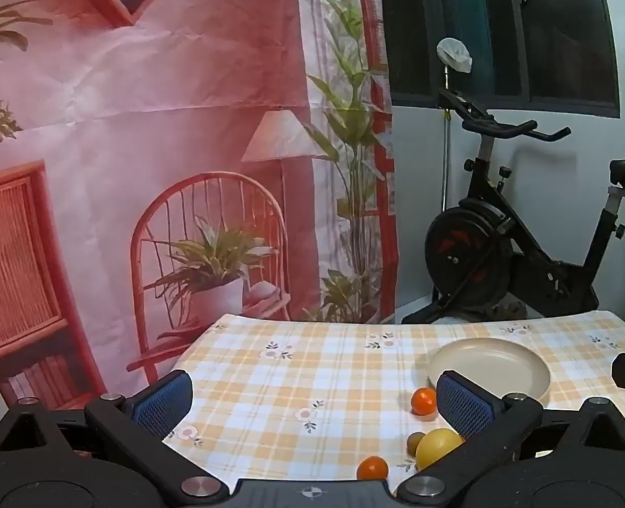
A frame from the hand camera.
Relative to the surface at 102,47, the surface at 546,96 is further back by 0.890 metres.
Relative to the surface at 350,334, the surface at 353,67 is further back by 0.325 metres.
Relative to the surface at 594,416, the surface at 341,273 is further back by 1.077 metres.
